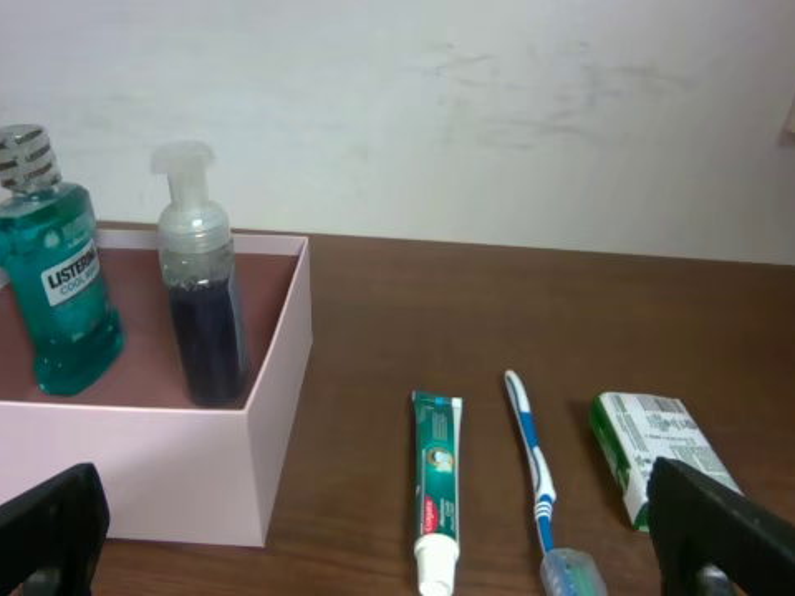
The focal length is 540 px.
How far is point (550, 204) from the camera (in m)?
0.592
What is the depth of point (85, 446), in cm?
24.2
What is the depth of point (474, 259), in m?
0.590
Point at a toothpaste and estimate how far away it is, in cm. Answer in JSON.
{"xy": [439, 411], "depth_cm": 34.9}
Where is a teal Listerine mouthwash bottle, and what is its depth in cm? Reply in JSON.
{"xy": [42, 222], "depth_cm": 32.0}
